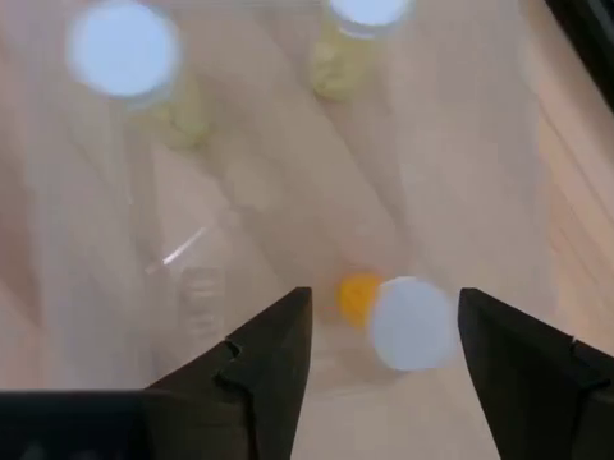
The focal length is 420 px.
How far must the fingertips go to be at the capped bottle at (395, 318), in cm? -> 0.6 centimetres
